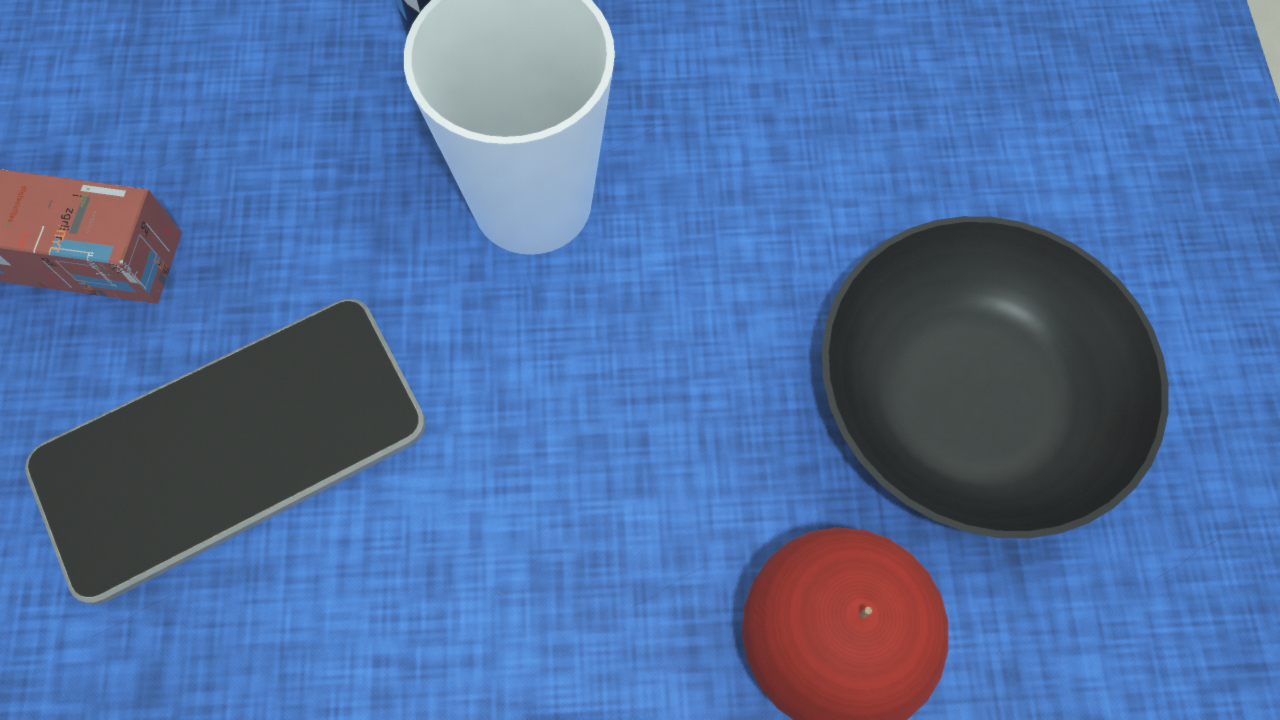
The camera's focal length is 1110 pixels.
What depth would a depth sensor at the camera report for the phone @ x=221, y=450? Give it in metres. about 0.482 m
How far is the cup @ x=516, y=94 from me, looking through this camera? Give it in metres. about 0.508 m
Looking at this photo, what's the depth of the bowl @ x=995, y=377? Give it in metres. about 0.503 m
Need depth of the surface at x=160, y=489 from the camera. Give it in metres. about 0.475 m
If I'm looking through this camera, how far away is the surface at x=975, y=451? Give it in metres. about 0.490 m
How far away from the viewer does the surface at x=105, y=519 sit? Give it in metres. about 0.470 m
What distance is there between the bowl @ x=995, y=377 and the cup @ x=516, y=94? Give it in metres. about 0.254 m
